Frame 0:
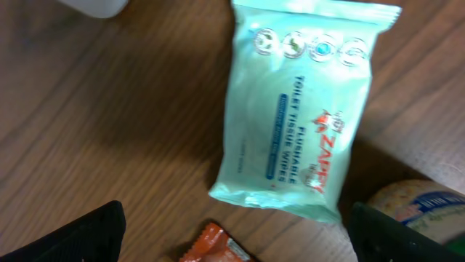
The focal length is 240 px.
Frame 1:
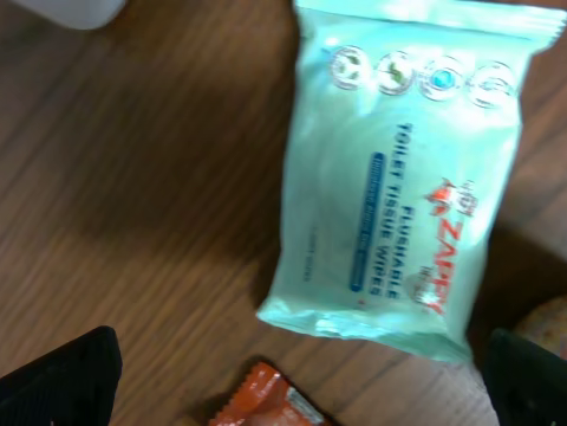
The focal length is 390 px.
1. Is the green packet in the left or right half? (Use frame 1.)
Right
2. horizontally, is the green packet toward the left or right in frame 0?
Right
